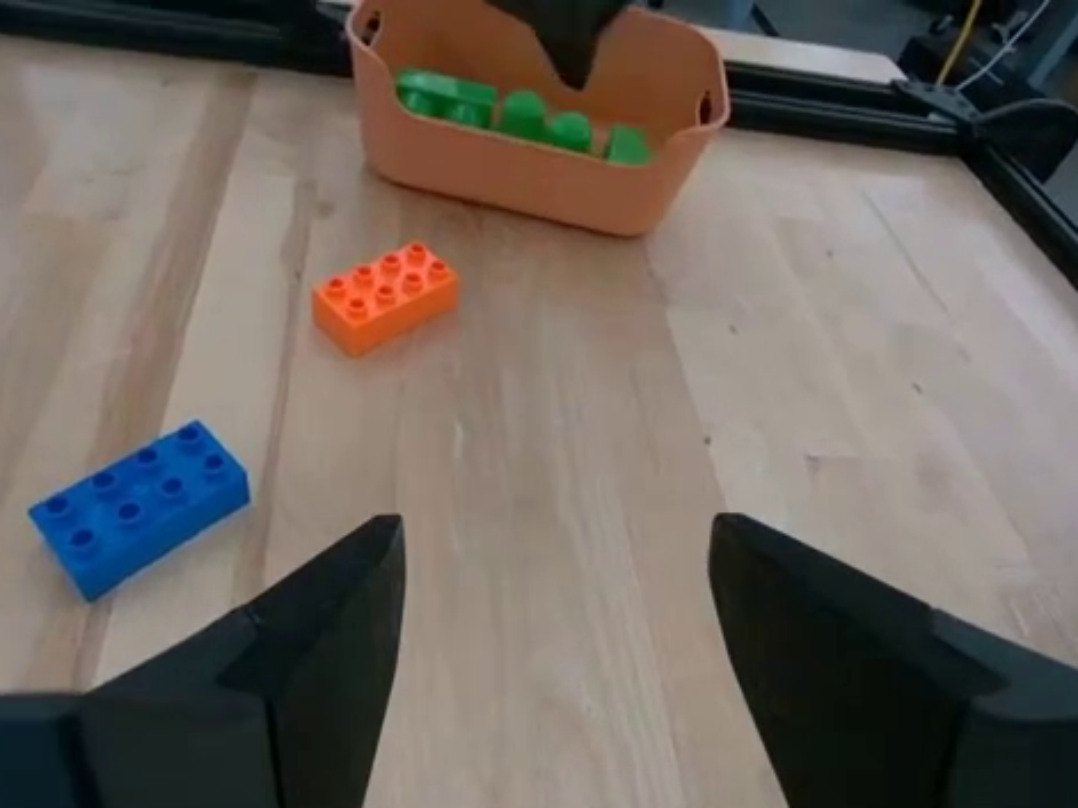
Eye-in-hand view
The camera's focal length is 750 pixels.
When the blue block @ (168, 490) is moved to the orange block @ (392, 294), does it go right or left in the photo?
right

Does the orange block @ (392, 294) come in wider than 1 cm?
yes

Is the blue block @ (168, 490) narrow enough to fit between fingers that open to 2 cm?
no

